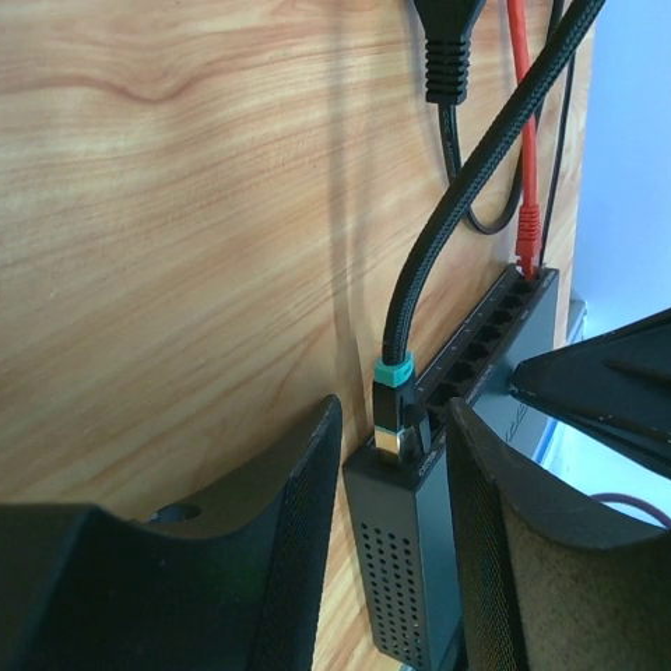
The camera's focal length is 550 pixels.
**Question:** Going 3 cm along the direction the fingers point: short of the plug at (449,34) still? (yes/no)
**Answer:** Yes

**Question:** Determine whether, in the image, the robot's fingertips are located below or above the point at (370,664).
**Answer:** Above

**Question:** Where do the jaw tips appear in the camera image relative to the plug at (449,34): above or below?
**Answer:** Below

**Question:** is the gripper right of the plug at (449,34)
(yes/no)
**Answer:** No

